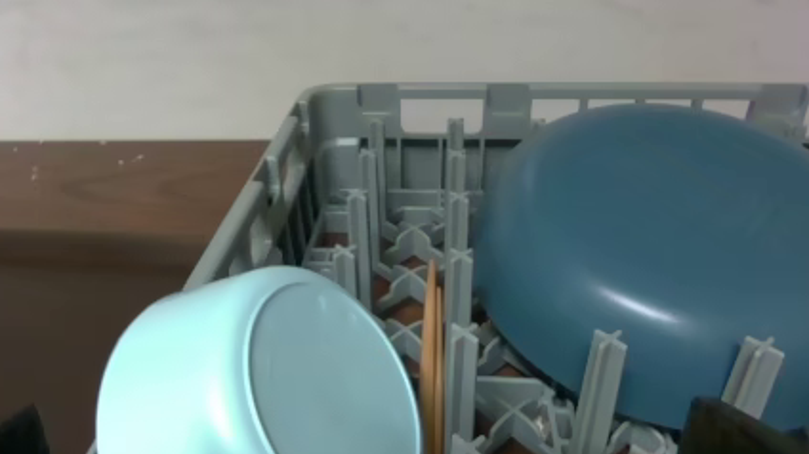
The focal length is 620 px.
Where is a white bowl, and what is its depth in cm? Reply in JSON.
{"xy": [258, 424], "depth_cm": 17.1}
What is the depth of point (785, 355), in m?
0.234
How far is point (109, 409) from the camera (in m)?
0.183
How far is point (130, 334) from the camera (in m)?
0.200
